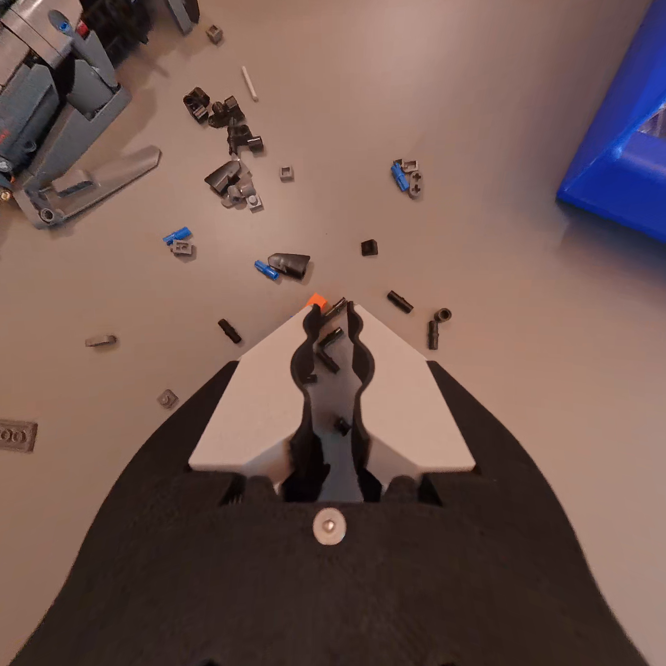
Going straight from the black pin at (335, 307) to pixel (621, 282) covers 6.2in.
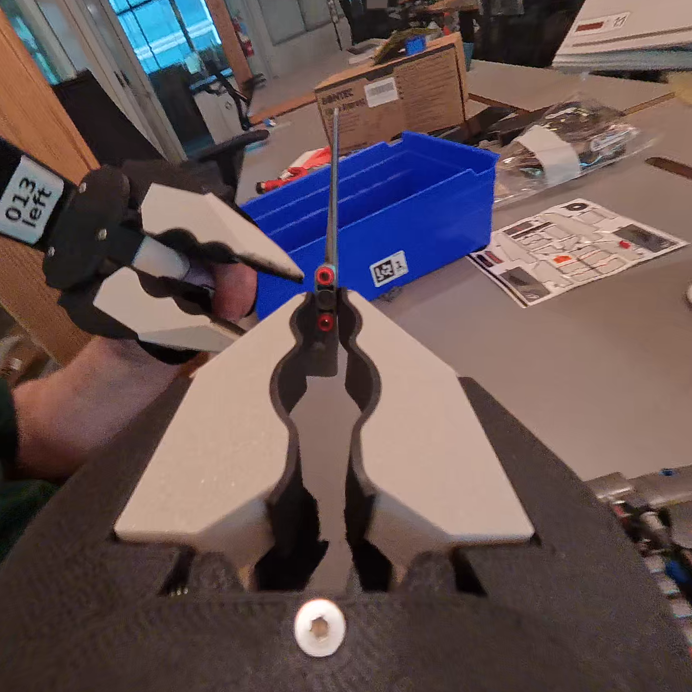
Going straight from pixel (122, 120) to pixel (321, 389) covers 47.7in.
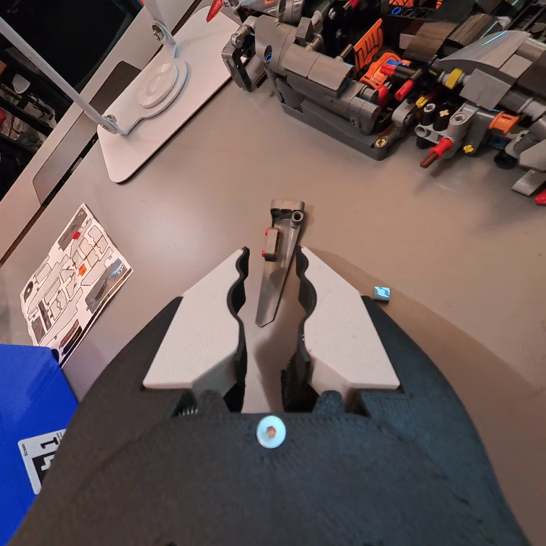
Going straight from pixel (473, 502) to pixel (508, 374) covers 3.4in.
